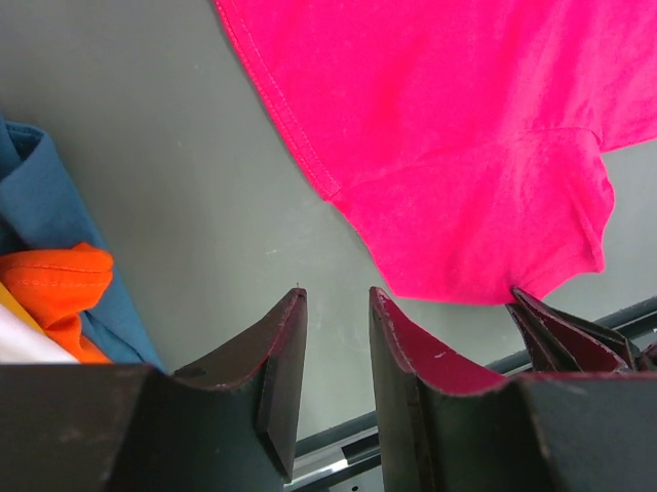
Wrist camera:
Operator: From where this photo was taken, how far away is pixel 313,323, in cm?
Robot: 28.0cm
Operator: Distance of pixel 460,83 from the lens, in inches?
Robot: 9.6in
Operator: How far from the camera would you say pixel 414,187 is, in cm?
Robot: 26.2cm
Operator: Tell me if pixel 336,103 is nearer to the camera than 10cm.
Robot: No
